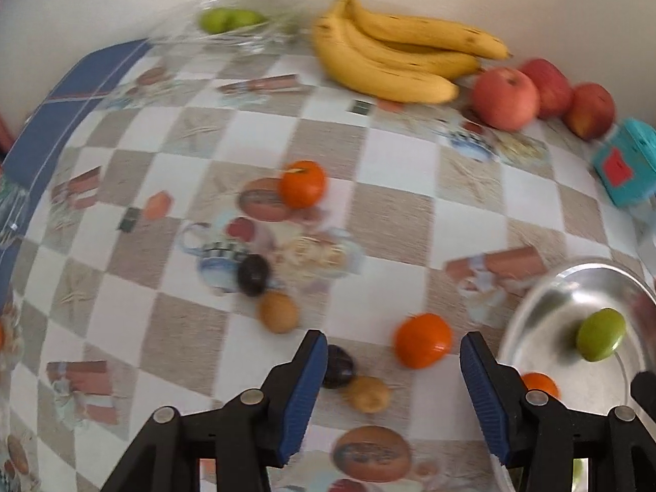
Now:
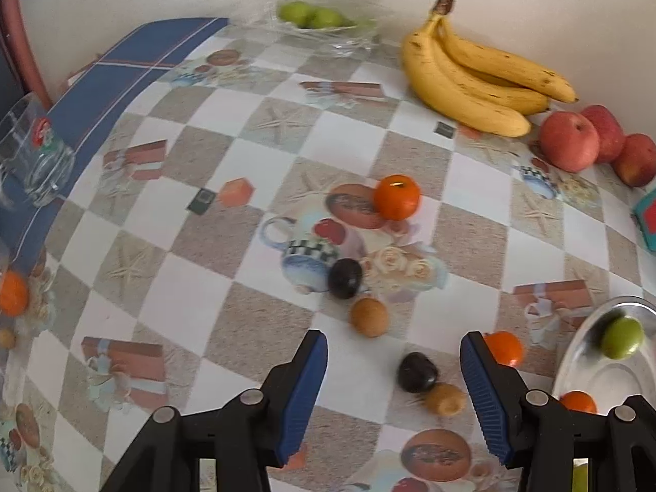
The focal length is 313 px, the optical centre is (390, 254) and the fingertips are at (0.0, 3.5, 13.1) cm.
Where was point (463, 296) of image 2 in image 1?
[384, 279]
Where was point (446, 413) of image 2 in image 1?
[367, 408]
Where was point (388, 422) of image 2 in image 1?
[312, 421]
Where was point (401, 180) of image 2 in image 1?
[303, 166]
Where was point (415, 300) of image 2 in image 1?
[329, 290]
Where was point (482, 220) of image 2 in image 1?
[403, 194]
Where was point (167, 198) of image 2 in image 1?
[102, 221]
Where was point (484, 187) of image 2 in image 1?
[405, 159]
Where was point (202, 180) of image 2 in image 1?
[130, 199]
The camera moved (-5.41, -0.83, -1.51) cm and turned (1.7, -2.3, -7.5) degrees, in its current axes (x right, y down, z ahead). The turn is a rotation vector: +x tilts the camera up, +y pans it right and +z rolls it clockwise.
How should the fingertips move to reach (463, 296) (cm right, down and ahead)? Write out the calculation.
In image 1: (384, 279)
Lens distortion: small
Corrected for the turn = (384, 279) rotated by (-1.7, 2.3, 7.5) degrees = (393, 288)
Shift in x = 393 - 463 = -70 px
Pixels from centre = 393 - 390 = 3 px
Depth = (focal length * move right - pixels from centre * move ahead) / shift = (313 * (-5.41) - 3 * (-1.51)) / (-70) = (-1693.33 - (-4.53)) / (-70) = -1688.8 / (-70) = 24.1 cm
Right of the camera: about 5.8 cm
Down from the camera: about 3.3 cm
Offset = (right, down, depth) - fingertips = (5.8, 3.3, 24.1) - (0.0, 3.5, 13.1) = (5.8, -0.2, 11.0) cm
Between the fingers? no
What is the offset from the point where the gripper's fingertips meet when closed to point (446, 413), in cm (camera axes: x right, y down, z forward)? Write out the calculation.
In image 1: (367, 408)
Lens distortion: too large to triangulate
Estimated depth: about 17.9 cm
Right of the camera: about 3.6 cm
Down from the camera: about 10.1 cm
Offset = (right, down, depth) - fingertips = (3.6, 10.1, 17.9) - (0.0, 3.5, 13.1) = (3.6, 6.6, 4.8) cm
Between the fingers? no
